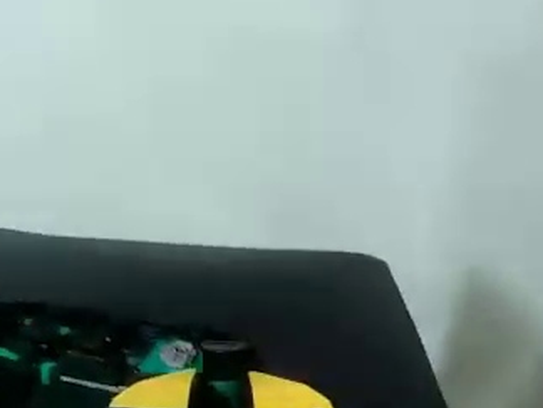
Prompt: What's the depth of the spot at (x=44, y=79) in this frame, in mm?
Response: 501mm

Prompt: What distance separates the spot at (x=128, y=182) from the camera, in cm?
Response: 56.2cm

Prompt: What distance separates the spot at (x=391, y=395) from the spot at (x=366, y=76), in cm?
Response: 41.7cm

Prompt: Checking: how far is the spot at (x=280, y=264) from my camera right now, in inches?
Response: 20.0in

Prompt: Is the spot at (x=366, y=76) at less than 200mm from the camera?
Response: No

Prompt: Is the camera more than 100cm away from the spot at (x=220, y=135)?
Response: No

